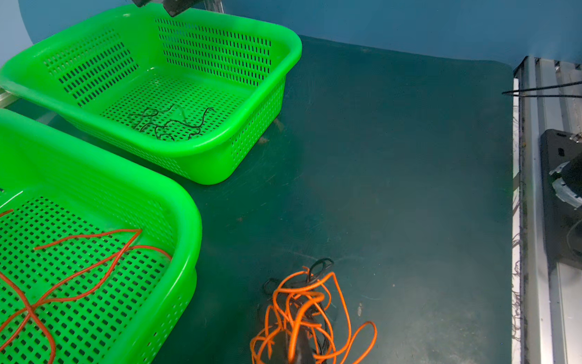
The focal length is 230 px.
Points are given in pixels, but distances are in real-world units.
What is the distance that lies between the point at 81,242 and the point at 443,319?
390 millimetres

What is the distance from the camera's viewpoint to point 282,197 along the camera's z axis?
11.56 inches

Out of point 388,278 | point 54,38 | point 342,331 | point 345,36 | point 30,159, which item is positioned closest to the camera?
point 342,331

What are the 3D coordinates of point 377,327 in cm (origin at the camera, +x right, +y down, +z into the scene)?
(8.0, 12.6, 20.7)

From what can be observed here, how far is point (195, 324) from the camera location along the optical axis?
8.33 inches

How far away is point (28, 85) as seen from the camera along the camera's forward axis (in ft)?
1.081

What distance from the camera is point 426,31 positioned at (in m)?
0.503

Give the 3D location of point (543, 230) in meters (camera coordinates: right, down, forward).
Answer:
(0.283, 0.051, 0.261)

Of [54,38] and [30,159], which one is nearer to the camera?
[30,159]

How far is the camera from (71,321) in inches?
8.29

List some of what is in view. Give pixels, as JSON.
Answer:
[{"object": "thin black strand", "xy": [320, 263]}, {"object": "red cable", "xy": [61, 241]}, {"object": "black cable", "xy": [169, 121]}]

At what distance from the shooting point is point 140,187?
19.3 centimetres

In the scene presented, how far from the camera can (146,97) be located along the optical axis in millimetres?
427

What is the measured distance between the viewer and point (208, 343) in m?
0.202

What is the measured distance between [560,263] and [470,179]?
4.54 inches

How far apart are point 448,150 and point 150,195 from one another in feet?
1.216

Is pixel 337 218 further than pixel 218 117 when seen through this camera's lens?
No

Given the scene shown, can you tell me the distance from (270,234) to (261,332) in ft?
0.305
